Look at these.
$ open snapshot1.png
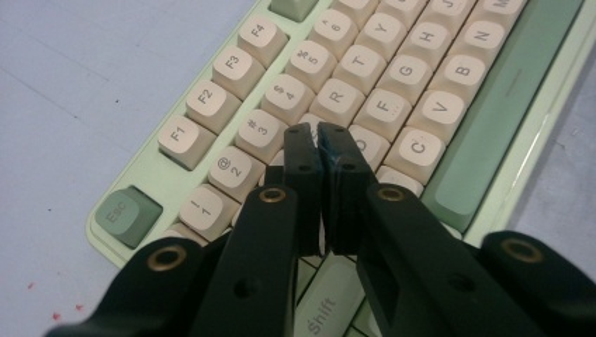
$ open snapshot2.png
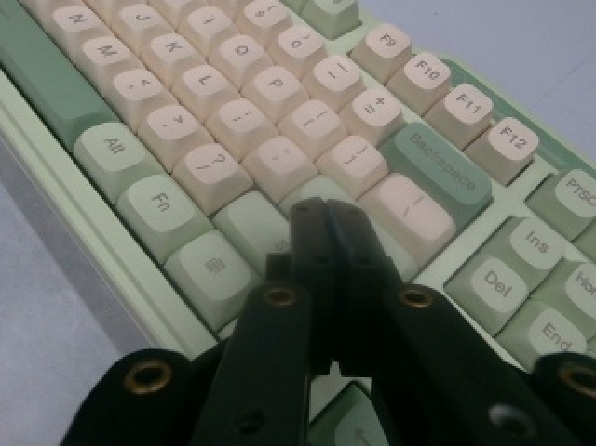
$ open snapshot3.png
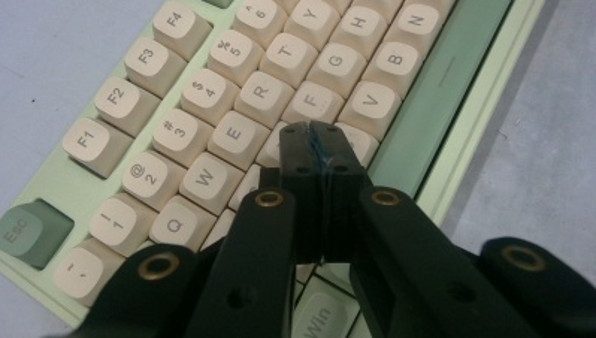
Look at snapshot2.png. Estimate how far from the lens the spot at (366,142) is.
5.1 in.

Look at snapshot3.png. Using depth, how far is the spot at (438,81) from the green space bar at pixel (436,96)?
0.2 in.

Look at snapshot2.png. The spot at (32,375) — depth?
4.2 in.

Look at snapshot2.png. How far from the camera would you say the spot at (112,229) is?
4.3 in.

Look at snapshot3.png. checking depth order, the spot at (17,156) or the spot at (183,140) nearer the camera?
The spot at (183,140).

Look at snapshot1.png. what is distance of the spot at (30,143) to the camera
7.4 in.

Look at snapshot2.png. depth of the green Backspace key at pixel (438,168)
5.0 in.

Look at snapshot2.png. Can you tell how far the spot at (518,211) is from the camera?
5.2 in.

